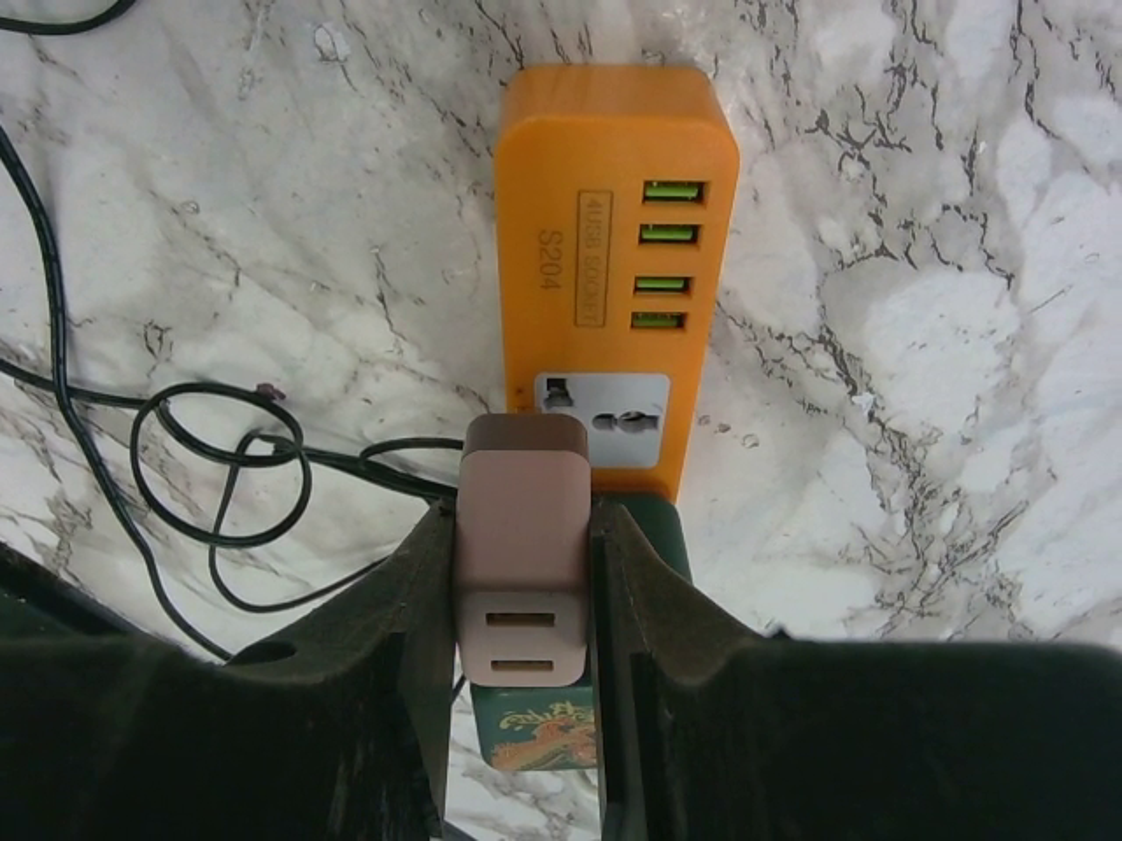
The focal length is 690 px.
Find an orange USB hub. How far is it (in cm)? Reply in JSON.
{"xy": [617, 158], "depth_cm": 13.4}
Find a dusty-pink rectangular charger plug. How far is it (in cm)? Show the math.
Pixel: (523, 500)
Edges: (519, 686), (524, 416)
Size in pixels = sqrt((524 - 519)**2 + (686 - 416)**2) = 270 px
Actual size ~ 5.5 cm
Depth = focal length * actual size / size in pixels = 690 * 5.5 / 270 = 14.1 cm
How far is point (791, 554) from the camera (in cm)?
27.6
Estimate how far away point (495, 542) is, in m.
0.127
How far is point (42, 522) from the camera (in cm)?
25.2
